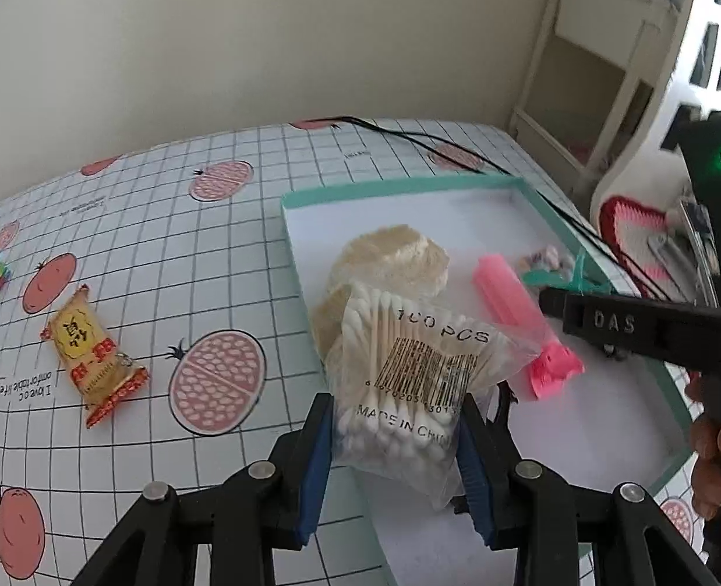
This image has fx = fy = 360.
- Could you estimate how far point (318, 41) is from the camera? No need to be exact.
- 40cm.
- In this picture, how far from the camera is point (188, 115)? No need to be exact.
- 43cm.
- Looking at this photo, what's the depth of point (135, 338)? No need to be exact.
- 21cm.
- Is point (260, 367) more in the foreground than point (215, 179)?
- Yes.
